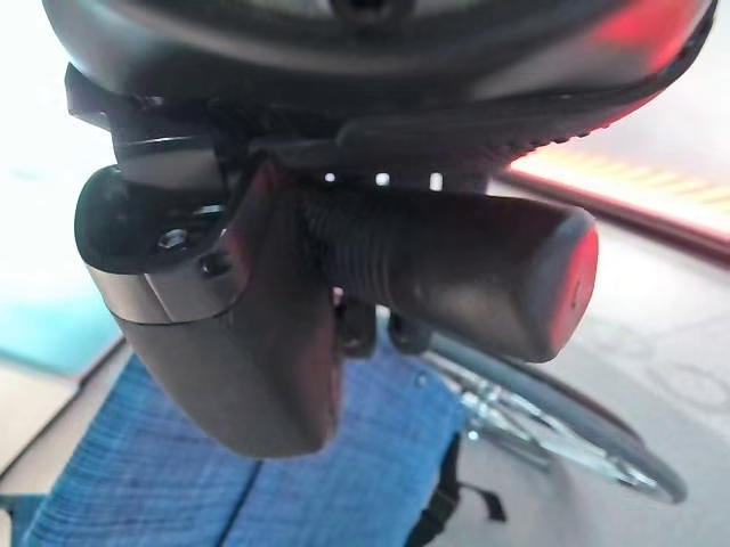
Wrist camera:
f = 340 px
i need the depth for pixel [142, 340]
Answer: about 2.5 inches
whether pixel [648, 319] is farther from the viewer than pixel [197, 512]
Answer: yes
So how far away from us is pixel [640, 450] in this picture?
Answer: about 11.7 inches
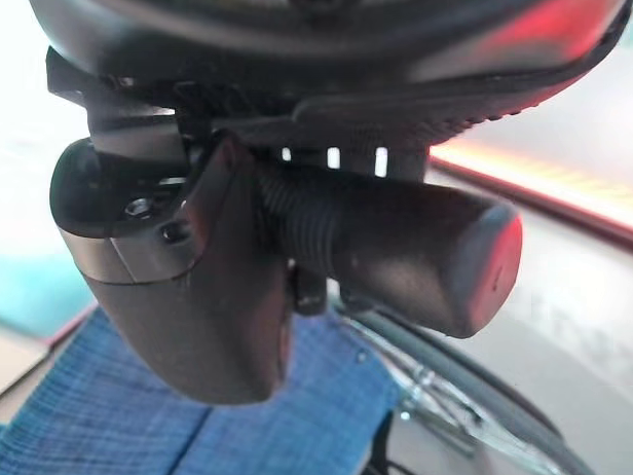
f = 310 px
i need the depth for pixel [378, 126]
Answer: about 2.4 inches
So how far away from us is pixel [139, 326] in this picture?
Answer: about 2.6 inches
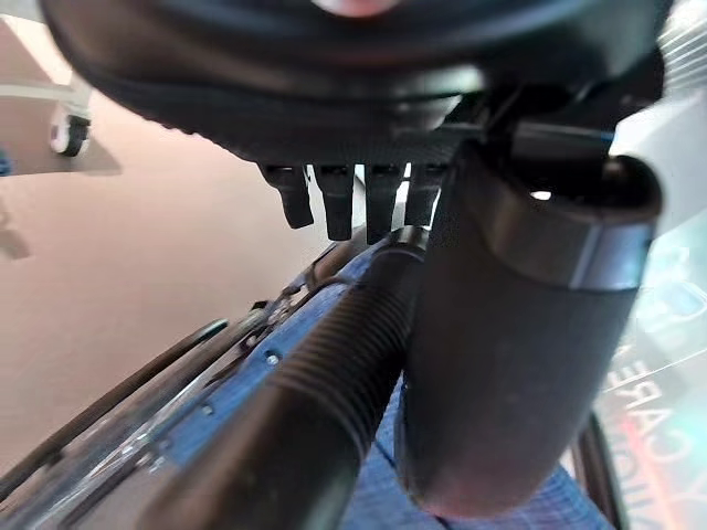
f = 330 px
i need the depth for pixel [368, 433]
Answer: about 2.4 inches
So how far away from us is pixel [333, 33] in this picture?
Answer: about 1.8 inches
